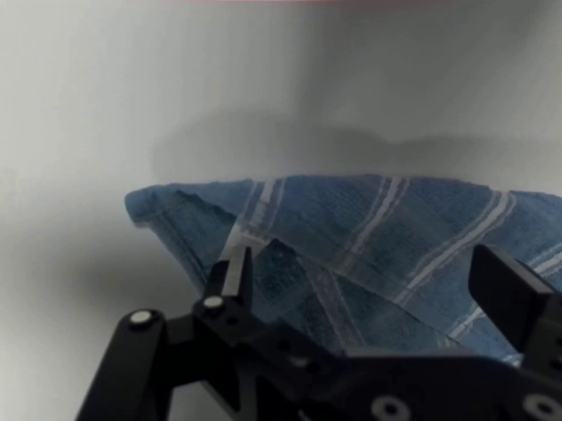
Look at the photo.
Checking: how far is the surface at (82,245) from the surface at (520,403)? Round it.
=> 17 cm.
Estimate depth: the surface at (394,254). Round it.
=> 22 cm.
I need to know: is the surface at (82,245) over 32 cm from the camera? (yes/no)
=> No.
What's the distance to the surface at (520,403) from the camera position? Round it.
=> 7 cm.
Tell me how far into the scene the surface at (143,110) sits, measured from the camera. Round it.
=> 17 cm.
